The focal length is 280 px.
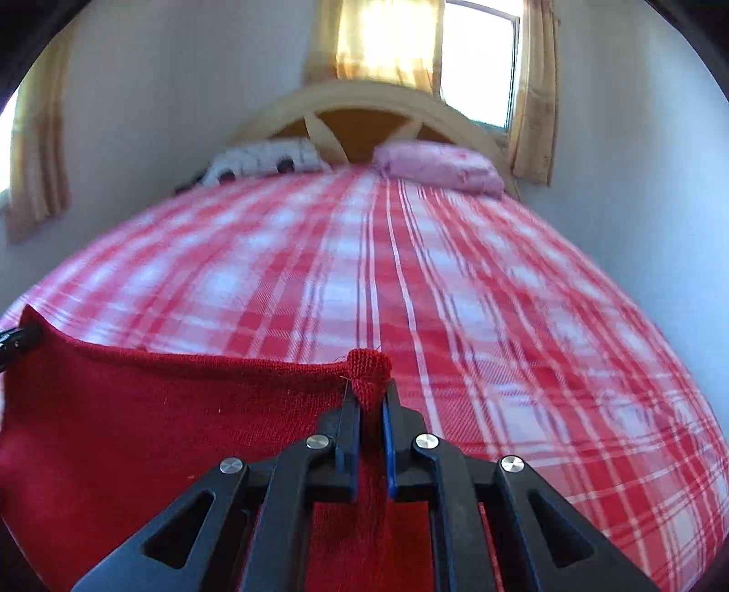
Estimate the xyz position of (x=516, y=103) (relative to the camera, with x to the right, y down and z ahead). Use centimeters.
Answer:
(84.5, -119.2, 108.1)

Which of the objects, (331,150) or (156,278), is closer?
(156,278)

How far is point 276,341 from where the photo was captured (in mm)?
271

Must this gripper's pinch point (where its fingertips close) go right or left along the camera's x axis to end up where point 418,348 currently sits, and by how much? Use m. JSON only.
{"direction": "right", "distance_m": 0.051}

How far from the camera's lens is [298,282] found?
364mm

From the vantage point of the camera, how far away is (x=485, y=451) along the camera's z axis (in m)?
0.181

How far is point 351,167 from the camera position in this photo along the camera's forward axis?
4.011 ft

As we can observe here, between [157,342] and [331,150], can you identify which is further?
[331,150]

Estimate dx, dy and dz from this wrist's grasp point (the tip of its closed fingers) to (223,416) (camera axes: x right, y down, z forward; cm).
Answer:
(-8.2, 2.1, 0.6)

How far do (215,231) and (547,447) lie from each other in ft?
2.097

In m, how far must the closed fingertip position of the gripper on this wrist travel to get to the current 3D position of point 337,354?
0.138

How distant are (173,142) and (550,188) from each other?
254.3 cm

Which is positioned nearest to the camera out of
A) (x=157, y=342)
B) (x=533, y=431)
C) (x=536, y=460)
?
(x=536, y=460)

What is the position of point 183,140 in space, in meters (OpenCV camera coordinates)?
(-1.256, -1.187, 1.331)

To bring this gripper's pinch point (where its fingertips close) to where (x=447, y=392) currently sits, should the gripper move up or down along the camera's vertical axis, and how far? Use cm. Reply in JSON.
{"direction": "down", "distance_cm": 3.2}

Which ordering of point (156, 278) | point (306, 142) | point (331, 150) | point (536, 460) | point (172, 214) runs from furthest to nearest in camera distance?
point (331, 150) → point (306, 142) → point (172, 214) → point (156, 278) → point (536, 460)

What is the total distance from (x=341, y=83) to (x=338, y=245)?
133.6 centimetres

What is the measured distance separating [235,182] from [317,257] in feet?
2.631

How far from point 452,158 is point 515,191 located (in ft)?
2.053

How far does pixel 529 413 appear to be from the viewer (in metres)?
0.210

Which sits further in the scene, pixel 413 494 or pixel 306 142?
pixel 306 142

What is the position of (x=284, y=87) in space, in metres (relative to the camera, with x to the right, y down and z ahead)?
(-0.478, -1.309, 1.175)

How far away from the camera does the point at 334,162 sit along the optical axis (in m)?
1.397

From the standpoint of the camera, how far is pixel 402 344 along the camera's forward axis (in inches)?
11.00

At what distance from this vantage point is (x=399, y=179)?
1.029m

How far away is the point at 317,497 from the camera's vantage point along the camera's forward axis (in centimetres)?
6.2

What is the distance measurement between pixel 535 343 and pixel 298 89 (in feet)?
5.521
